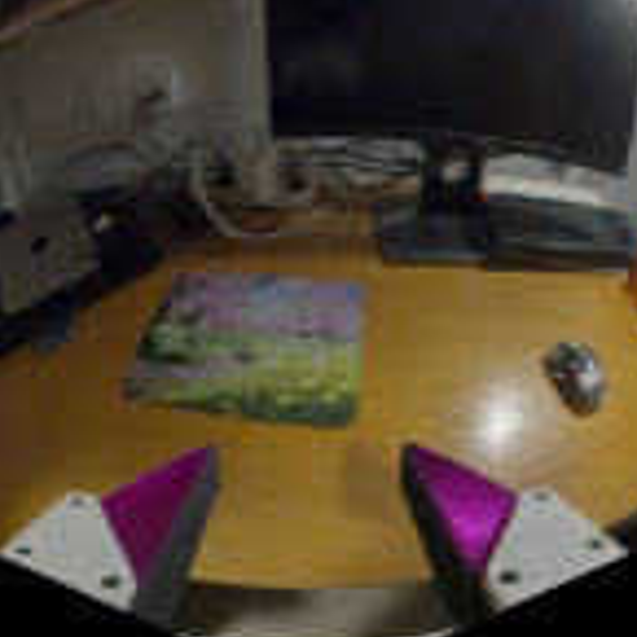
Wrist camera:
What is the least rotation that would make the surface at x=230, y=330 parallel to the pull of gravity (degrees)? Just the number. 89
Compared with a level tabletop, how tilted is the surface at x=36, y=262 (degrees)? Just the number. 7
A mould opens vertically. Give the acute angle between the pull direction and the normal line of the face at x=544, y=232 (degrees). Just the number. 14
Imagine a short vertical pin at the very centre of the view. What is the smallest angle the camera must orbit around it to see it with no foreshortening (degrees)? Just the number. 47
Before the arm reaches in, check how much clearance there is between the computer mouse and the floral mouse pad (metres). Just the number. 0.235
